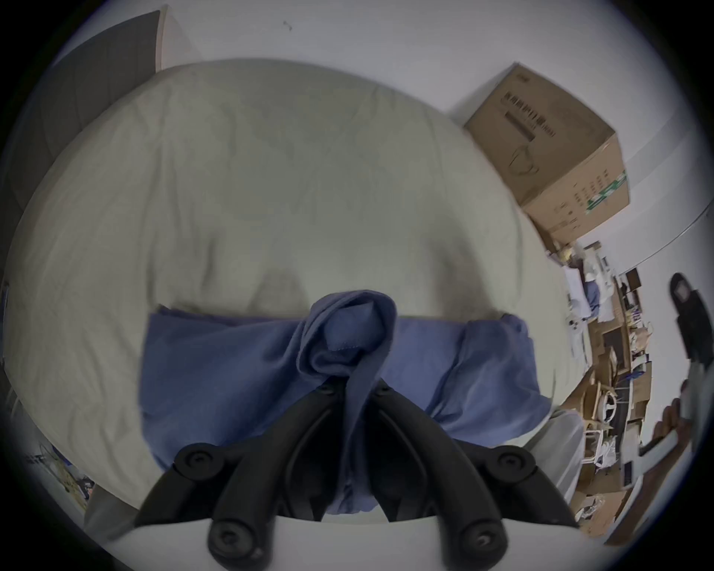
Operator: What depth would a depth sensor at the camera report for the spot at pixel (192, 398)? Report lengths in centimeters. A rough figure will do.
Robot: Approximately 10cm.
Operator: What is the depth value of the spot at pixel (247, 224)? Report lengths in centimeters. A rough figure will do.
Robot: Approximately 18cm.
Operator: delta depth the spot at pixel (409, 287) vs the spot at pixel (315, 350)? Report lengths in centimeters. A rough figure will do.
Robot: Approximately 11cm.
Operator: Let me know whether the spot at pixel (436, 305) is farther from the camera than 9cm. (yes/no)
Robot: Yes.
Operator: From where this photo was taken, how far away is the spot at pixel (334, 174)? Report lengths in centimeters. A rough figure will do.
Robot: Approximately 25cm.
